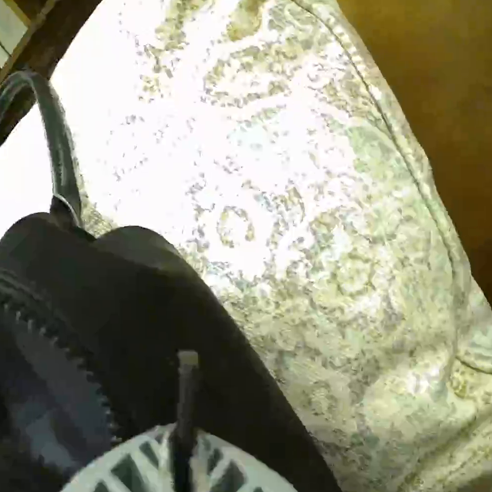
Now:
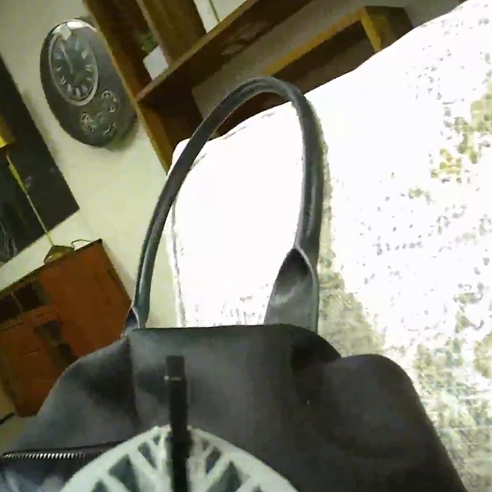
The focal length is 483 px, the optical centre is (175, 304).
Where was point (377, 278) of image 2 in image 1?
[123, 200]
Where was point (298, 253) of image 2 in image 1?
[60, 200]
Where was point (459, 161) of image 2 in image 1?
[157, 80]
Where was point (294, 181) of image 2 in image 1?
[46, 150]
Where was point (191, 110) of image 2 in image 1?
hidden
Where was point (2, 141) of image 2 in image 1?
out of view
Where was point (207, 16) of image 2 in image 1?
out of view
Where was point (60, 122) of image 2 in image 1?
out of view
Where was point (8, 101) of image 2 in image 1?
out of view
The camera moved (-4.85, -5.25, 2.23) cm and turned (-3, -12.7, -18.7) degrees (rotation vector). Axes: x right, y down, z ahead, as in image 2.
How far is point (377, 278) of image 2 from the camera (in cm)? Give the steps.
Match in image 1: (123, 200)
Lens distortion: small
With the camera's turn undone = (123, 200) rotated by (3, 12.7, 18.7) degrees = (270, 179)
Shift in x = 270 - 377 = -107 px
Pixels from centre = 270 - 175 = 95 px
Depth = (focal length * move right - pixels from centre * move ahead) / shift = (483 * (-4.85) - 95 * 2.23) / (-107) = (-2342.55 - 211.85) / (-107) = -2554.4 / (-107) = 23.9 cm
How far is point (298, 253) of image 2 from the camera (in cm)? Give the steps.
Match in image 1: (60, 200)
Lens distortion: small
With the camera's turn undone = (60, 200) rotated by (3, 12.7, 18.7) degrees = (209, 162)
Shift in y = 162 - 253 = -91 px
Pixels from centre = 162 - 304 = -142 px
Depth = (focal length * move down - pixels from centre * move ahead) / shift = (483 * (-5.25) - (-142) * 2.23) / (-91) = (-2535.75 - (-316.66)) / (-91) = -2219.09 / (-91) = 24.4 cm
